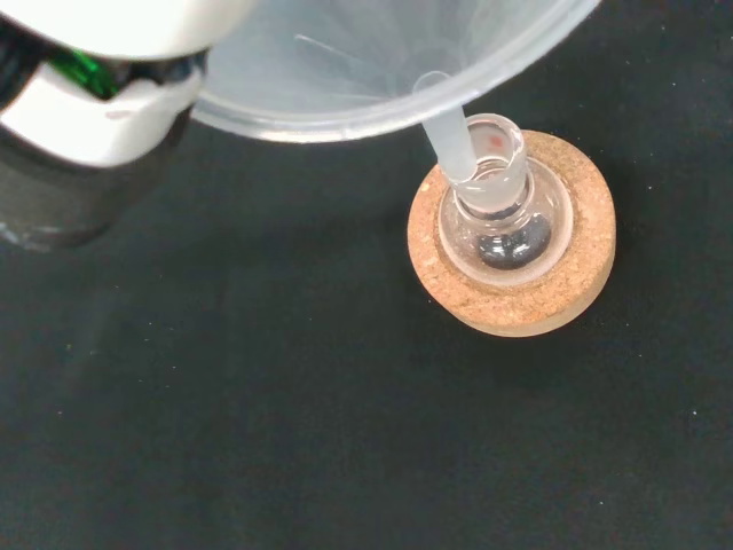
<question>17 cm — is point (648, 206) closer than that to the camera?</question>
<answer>nope</answer>
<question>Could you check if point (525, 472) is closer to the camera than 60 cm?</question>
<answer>yep</answer>
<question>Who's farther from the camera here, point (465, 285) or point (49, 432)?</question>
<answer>point (49, 432)</answer>
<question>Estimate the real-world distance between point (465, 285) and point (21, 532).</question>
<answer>24.6 cm</answer>
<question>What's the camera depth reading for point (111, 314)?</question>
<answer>35.2 cm</answer>
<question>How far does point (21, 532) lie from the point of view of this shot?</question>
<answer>33.8 cm</answer>
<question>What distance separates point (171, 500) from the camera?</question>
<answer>31.8 cm</answer>
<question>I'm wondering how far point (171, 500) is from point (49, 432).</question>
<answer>7.7 cm</answer>
